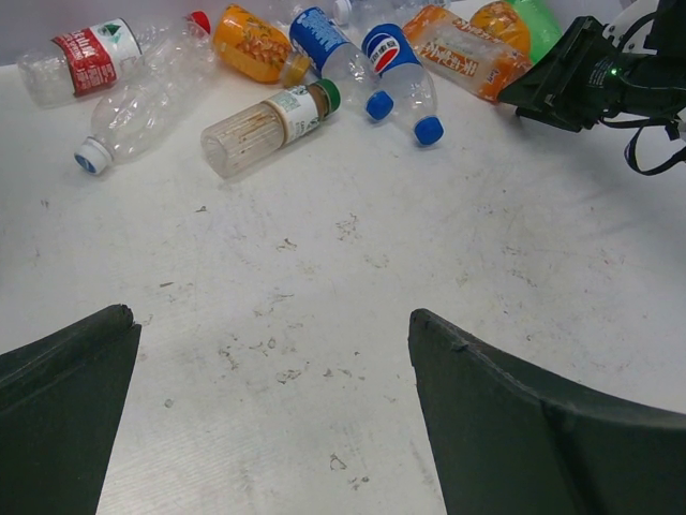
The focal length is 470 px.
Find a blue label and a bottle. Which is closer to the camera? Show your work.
Blue label: pixel (387, 48), depth ≈ 57.0 cm
Bottle: pixel (270, 123), depth ≈ 48.7 cm
Compare the depths: 48.7 < 57.0
Closer to the camera: bottle
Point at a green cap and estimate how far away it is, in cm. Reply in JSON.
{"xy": [324, 83], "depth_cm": 53.0}
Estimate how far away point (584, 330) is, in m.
0.45
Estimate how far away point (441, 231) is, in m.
0.50
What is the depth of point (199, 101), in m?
0.56
